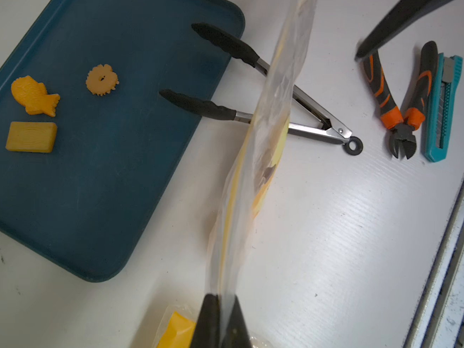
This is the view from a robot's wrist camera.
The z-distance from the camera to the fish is 299 mm.
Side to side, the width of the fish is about 38 mm.
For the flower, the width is 39 mm.
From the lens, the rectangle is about 291 mm away.
